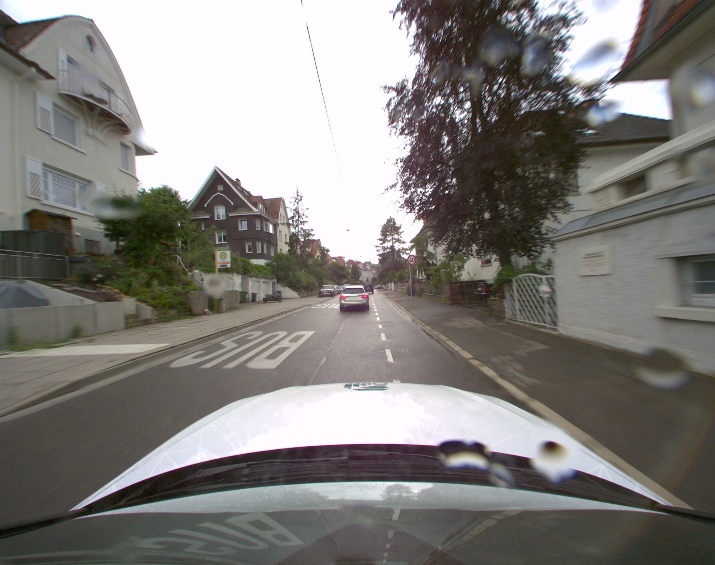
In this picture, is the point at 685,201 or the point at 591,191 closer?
the point at 685,201

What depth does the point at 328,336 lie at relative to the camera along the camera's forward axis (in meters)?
7.66

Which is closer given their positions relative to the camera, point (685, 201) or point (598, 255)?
point (685, 201)

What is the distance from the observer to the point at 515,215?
323 inches

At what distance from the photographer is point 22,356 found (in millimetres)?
5412

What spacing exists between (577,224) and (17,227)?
18.8 m

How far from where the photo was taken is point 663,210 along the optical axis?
372 centimetres

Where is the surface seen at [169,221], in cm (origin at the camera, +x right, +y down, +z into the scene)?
(-961, -289, 1331)

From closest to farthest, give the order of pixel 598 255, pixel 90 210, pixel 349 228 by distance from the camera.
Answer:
pixel 598 255 → pixel 90 210 → pixel 349 228

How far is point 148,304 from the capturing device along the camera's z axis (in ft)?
36.3

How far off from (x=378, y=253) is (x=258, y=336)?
180 feet

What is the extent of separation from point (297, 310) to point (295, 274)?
19.7 metres

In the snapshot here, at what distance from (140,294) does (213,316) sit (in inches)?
114

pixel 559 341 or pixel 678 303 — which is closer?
pixel 678 303

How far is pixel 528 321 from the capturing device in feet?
24.7

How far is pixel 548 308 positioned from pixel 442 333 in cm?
256

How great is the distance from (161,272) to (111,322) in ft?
16.5

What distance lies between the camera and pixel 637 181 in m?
4.36

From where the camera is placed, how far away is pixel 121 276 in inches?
456

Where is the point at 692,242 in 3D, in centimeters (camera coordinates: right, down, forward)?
(427, -48, 346)

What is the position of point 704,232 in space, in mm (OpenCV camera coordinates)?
(4257, -591, 3331)

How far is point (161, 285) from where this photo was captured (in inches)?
516

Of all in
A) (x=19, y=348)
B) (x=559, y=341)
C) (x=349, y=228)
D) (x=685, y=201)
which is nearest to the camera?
(x=685, y=201)
